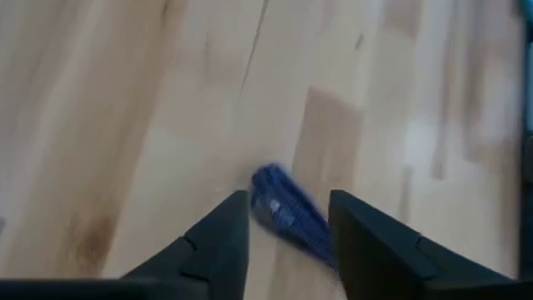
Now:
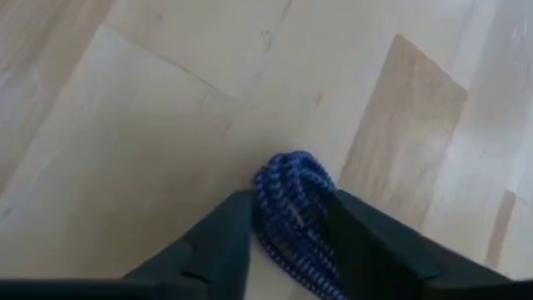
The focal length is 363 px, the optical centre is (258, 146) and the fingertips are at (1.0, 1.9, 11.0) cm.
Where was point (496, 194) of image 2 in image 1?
[397, 169]
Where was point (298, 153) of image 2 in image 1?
[272, 164]
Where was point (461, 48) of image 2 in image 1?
[353, 86]
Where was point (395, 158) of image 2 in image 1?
[325, 157]
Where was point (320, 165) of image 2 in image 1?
[279, 169]
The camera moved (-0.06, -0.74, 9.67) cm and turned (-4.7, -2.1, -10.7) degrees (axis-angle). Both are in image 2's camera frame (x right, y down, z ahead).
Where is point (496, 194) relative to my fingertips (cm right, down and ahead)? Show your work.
In image 1: (397, 169)
Lens distortion: small
With the camera's turn undone = (397, 169) rotated by (4.7, 2.1, 10.7) degrees = (408, 166)
Shift in x = 408 - 496 = -88 px
Pixels from centre = 408 - 258 = 150 px
Depth = (focal length * move right - pixels from centre * move ahead) / shift = (363 * (-0.06) - 150 * 9.67) / (-88) = (-21.78 - 1450.5) / (-88) = -1472.28 / (-88) = 16.7 cm
Right of the camera ~ 11.1 cm
Down from the camera ~ 2.3 cm
From the fingertips = (right, down, depth) - fingertips = (11.1, 2.3, 16.7) - (1.0, 1.9, 11.0) = (10.1, 0.4, 5.7) cm
Is that point where the fingertips would close? no
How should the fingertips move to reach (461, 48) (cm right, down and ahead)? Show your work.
In image 1: (353, 86)
Lens distortion: small
With the camera's turn undone = (353, 86) rotated by (4.7, 2.1, 10.7) degrees = (381, 75)
Shift in x = 381 - 461 = -80 px
Pixels from centre = 381 - 258 = 123 px
Depth = (focal length * move right - pixels from centre * move ahead) / shift = (363 * (-0.06) - 123 * 9.67) / (-80) = (-21.78 - 1189.41) / (-80) = -1211.19 / (-80) = 15.1 cm
Right of the camera = (x - centre x) * depth / focal length = (461 - 258) * 15.1 / 363 = 8.4 cm
Down from the camera = (y - centre y) * depth / focal length = (48 - 146) * 15.1 / 363 = -4.1 cm
From the fingertips = (right, down, depth) - fingertips = (8.4, -4.1, 15.1) - (1.0, 1.9, 11.0) = (7.4, -6.0, 4.1) cm
Is that point where the fingertips would close? no
